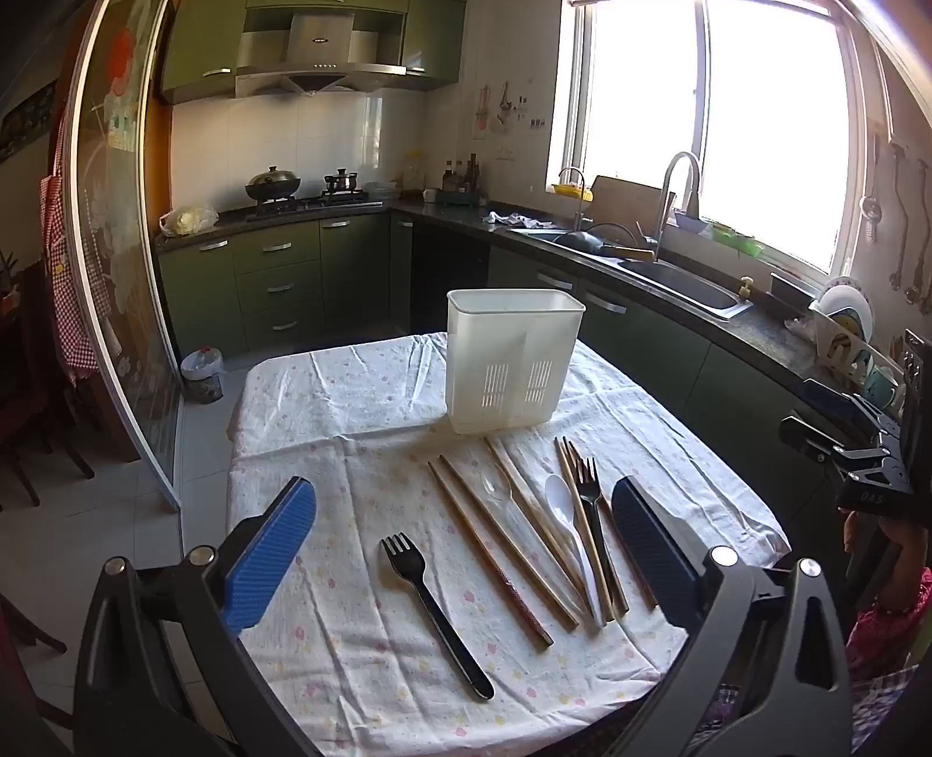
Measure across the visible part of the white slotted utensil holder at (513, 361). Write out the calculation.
Physical span ≈ 16.7 cm
Edge pixels: (513, 428), (515, 289)
Span in the image = √((515 − 513)² + (428 − 289)²) = 139 px
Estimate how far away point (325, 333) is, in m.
1.97
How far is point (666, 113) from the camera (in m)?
1.01
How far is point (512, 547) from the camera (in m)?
0.29
